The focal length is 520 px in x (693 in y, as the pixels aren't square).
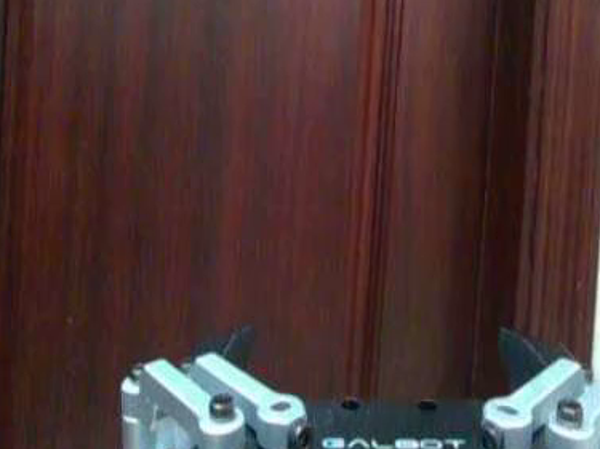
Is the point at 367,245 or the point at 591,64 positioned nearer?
the point at 591,64

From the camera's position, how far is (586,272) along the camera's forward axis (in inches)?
18.73

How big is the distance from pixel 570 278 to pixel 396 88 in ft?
0.79

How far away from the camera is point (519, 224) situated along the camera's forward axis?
0.50 m

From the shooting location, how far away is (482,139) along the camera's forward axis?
0.59 m

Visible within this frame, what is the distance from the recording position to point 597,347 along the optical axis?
49.6 cm

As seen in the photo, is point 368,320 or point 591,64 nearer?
point 591,64

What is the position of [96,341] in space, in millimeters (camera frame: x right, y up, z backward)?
(-218, -94, -594)

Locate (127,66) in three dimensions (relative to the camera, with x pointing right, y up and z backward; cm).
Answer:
(-18.5, 12.9, -57.1)

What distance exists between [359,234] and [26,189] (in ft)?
1.18

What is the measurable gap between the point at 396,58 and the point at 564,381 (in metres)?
0.48

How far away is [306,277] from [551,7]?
33.6 centimetres

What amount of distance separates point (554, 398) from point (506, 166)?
16.96 inches

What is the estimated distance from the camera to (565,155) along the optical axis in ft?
1.56

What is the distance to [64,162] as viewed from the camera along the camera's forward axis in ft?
1.89

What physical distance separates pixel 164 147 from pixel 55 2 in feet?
0.52

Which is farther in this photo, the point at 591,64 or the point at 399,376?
the point at 399,376

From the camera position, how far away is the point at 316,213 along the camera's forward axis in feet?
1.95

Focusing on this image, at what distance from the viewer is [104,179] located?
581 millimetres

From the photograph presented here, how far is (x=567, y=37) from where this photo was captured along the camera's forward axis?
1.540 ft

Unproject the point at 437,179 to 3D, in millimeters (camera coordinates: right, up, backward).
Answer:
(162, 39, -594)
